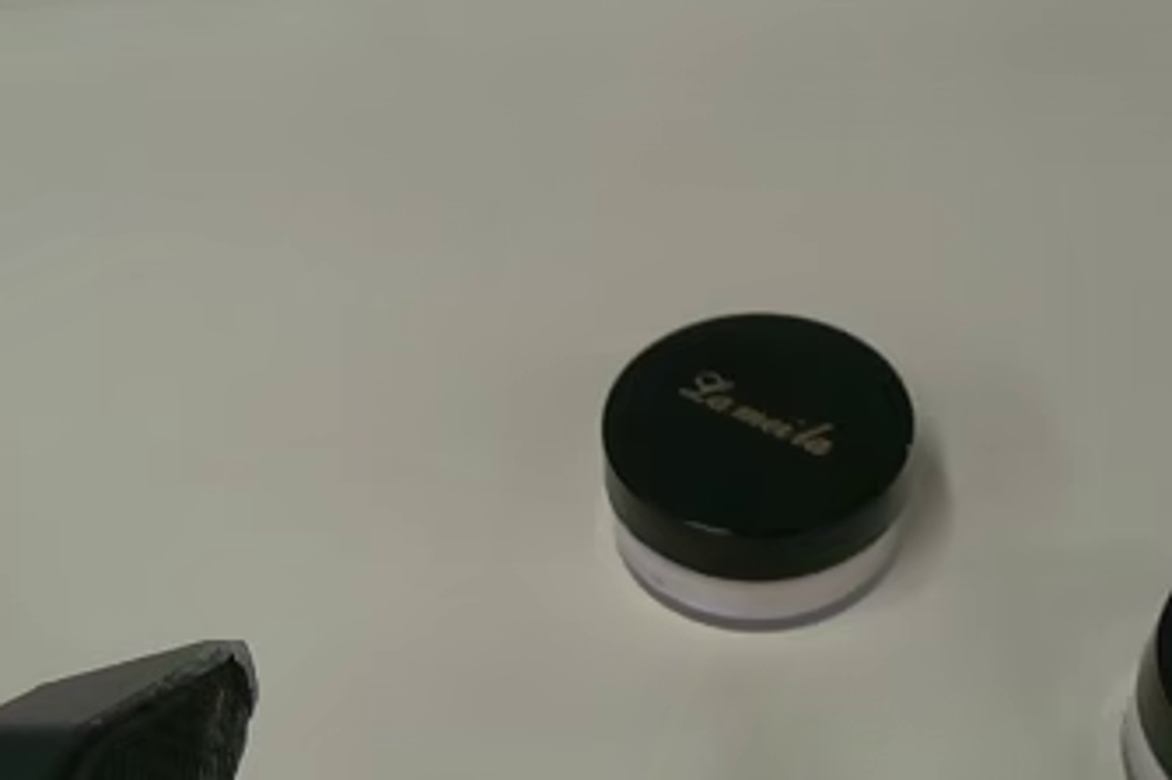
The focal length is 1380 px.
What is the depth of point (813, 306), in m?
0.283
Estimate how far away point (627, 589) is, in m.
0.242
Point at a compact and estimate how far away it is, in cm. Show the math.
Pixel: (753, 428)
Opposite edges: (759, 316), (759, 627)
Apparent size = 627 - 316 = 311 px
True size: about 5.6 cm
Distance from the camera = focal length * true size / apparent size = 1380 * 5.6 / 311 = 24.8 cm
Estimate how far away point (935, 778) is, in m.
0.212
